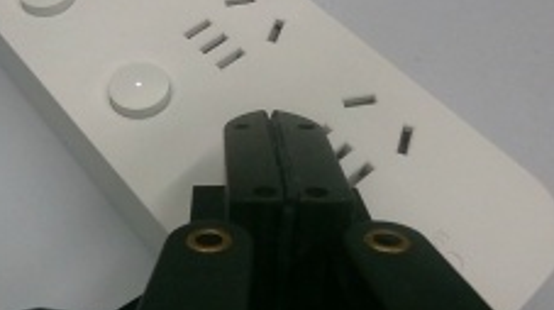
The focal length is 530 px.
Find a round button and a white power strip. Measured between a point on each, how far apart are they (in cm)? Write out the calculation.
Round button: at (140, 81), depth ≈ 12.5 cm
White power strip: at (154, 37), depth ≈ 13.3 cm
Offset in the image plane ≈ 1.3 cm
Depth offset = 13.3 - 12.5 = 0.8 cm
Total distance = sqrt(offset in the image plane^2 + depth offset^2) = sqrt(1.3^2 + 0.8^2) = 1.5 cm
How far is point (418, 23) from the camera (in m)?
0.174
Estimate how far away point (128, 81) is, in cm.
12.5
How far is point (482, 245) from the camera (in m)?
0.106
